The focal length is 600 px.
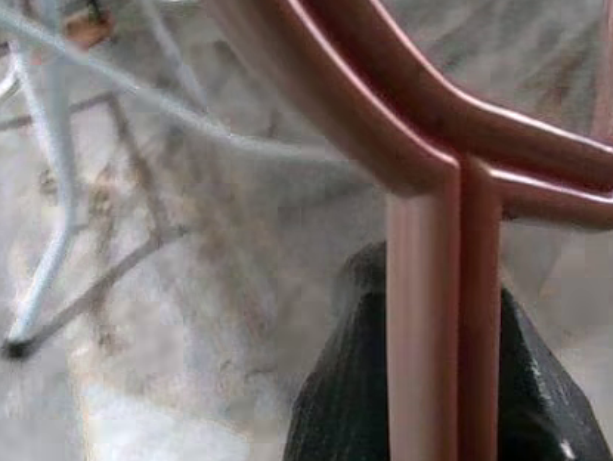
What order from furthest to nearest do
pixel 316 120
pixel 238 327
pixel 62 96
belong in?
pixel 238 327, pixel 62 96, pixel 316 120

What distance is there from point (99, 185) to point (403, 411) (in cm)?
100.9

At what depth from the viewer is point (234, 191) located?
3.080 feet

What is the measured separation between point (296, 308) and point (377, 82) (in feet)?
2.514

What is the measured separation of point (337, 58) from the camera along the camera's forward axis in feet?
0.199

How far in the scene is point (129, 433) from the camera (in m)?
0.782

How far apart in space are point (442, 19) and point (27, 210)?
2.469 ft

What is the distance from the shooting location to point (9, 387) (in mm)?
859

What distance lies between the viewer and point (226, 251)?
34.96 inches

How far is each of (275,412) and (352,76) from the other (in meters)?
0.730

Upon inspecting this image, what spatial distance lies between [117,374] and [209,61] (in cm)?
56.6

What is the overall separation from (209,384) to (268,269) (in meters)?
0.175

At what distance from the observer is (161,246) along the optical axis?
0.918 m

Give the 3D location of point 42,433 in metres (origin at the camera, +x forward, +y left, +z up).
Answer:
(0.813, 0.340, -0.264)

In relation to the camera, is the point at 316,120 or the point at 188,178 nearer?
the point at 316,120

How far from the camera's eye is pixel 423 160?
0.060 metres

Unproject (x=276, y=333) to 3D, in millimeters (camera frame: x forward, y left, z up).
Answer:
(805, 38, -137)

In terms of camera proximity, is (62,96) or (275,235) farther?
(275,235)

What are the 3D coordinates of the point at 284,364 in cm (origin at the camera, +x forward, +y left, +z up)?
(78.1, 2.7, -17.4)

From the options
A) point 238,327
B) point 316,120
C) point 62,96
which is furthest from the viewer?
point 238,327

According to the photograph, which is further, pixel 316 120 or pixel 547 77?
pixel 547 77

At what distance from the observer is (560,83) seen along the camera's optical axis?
2.952 feet

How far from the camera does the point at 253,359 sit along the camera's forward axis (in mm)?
794
